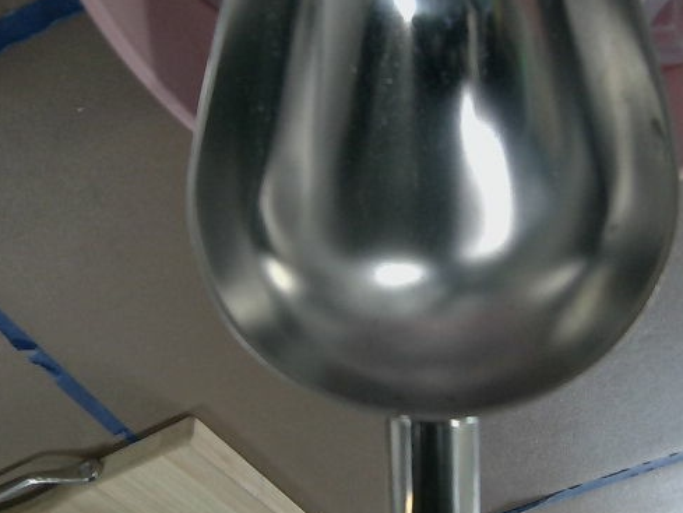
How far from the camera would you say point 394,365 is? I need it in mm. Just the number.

118

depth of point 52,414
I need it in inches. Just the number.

13.9

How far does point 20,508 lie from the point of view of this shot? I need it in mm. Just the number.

388

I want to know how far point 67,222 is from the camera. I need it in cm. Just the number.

28.3

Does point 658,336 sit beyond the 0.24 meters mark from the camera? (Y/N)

Y

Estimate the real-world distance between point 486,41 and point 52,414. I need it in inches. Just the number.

12.7

